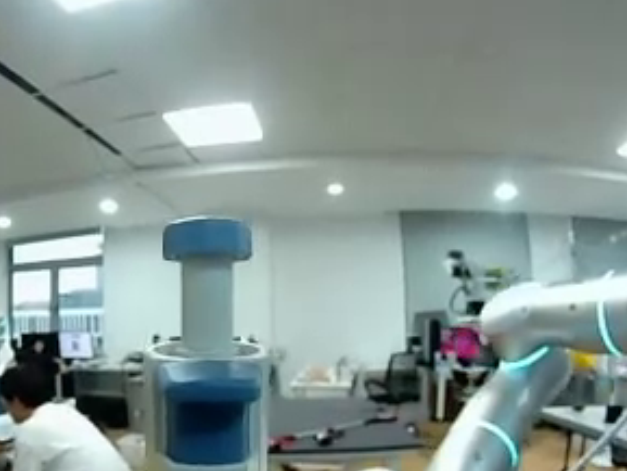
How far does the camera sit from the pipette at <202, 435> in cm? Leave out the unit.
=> 7
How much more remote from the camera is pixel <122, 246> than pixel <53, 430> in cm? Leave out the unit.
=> 380
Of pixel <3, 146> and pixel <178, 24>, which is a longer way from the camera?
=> pixel <3, 146>
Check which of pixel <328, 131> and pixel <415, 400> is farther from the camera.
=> pixel <415, 400>
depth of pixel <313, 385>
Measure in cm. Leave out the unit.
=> 346
